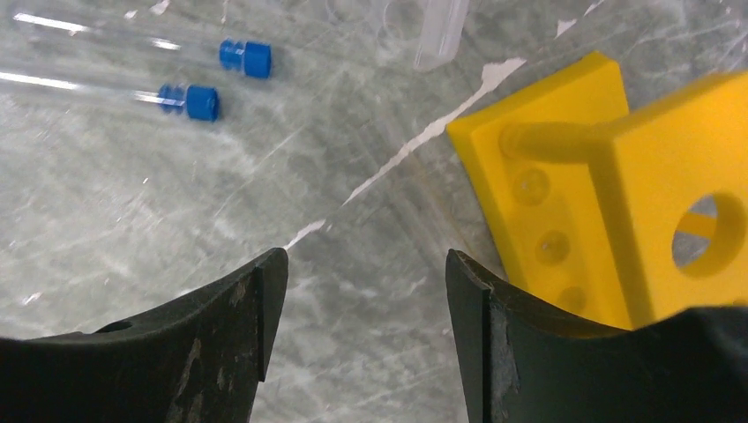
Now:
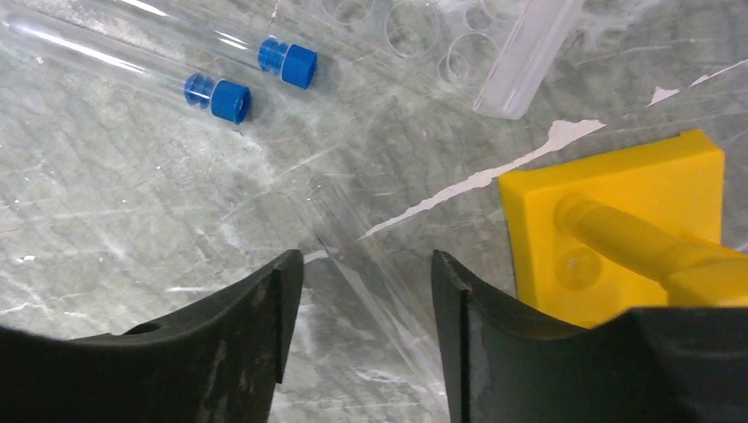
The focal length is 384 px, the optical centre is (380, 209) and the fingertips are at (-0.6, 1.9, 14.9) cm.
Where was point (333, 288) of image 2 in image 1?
[329, 256]
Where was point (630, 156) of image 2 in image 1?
[551, 81]
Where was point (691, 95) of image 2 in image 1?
[586, 22]
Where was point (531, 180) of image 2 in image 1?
[475, 120]
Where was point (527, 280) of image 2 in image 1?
[492, 209]
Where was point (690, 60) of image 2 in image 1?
out of view
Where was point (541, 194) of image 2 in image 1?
[483, 130]
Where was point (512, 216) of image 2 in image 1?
[465, 155]
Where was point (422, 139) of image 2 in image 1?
[378, 104]
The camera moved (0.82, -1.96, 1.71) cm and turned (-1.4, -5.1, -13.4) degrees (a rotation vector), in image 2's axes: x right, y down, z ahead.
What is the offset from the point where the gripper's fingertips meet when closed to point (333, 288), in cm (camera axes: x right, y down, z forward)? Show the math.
Match in image 1: (329, 256)
Lens distortion: small
Corrected for the turn = (329, 256) rotated by (1.4, 5.1, 13.4) degrees = (355, 237)
Parallax in y = 237 - 288 = -51 px
Pixels from centre = 237 - 209 = 28 px
Depth = (focal length * move down - pixels from centre * move ahead) / parallax = (384 * (-1.96) - 28 * 1.71) / (-51) = (-752.64 - 47.88) / (-51) = -800.52 / (-51) = 15.7 cm
Right of the camera = (x - centre x) * depth / focal length = (333 - 380) * 15.7 / 384 = -1.9 cm
Down from the camera = (y - centre y) * depth / focal length = (288 - 209) * 15.7 / 384 = 3.2 cm
Offset = (right, down, depth) - fingertips = (-1.9, 3.2, 15.7) - (-0.6, 1.9, 14.9) = (-1.3, 1.3, 0.8) cm
Is that point where the fingertips would close? maybe
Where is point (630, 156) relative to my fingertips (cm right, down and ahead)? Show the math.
Match in image 1: (551, 81)
Lens distortion: small
Corrected for the turn = (551, 81) rotated by (1.4, 5.1, 13.4) degrees = (623, 114)
Parallax in y = 114 - 156 = -42 px
Pixels from centre = 114 - 209 = -95 px
Depth = (focal length * move down - pixels from centre * move ahead) / parallax = (384 * (-1.96) - (-95) * 1.71) / (-42) = (-752.64 - (-162.45)) / (-42) = -590.19 / (-42) = 14.1 cm
Right of the camera = (x - centre x) * depth / focal length = (630 - 380) * 14.1 / 384 = 9.2 cm
Down from the camera = (y - centre y) * depth / focal length = (156 - 209) * 14.1 / 384 = -1.9 cm
Offset = (right, down, depth) - fingertips = (9.2, -1.9, 14.1) - (-0.6, 1.9, 14.9) = (9.8, -3.8, -0.8) cm
Is that point where the fingertips would close? no
